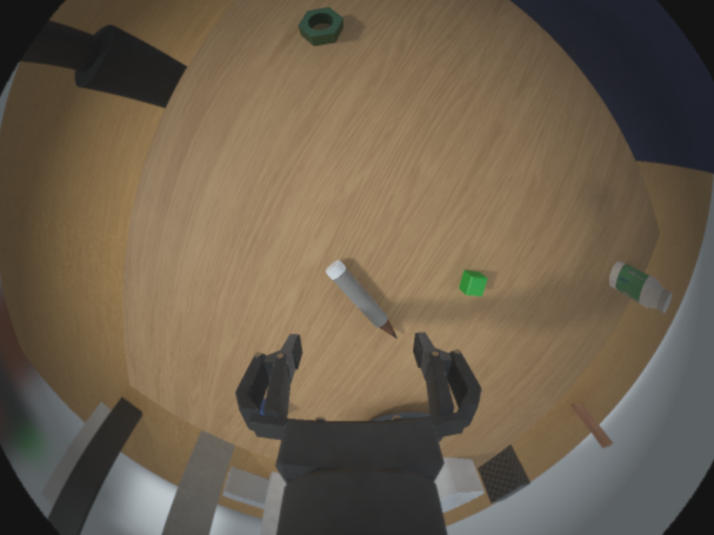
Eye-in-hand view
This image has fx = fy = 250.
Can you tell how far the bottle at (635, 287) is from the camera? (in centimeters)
19 cm or so.
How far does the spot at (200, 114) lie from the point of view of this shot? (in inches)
The camera is 6 in from the spot at (200, 114).
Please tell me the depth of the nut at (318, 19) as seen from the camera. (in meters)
It's roughly 0.13 m from the lens.
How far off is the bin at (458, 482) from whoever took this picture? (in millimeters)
It's 296 mm away.
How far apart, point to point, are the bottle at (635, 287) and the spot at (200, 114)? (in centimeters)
It comes to 55 cm.
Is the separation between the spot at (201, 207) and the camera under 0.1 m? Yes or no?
No
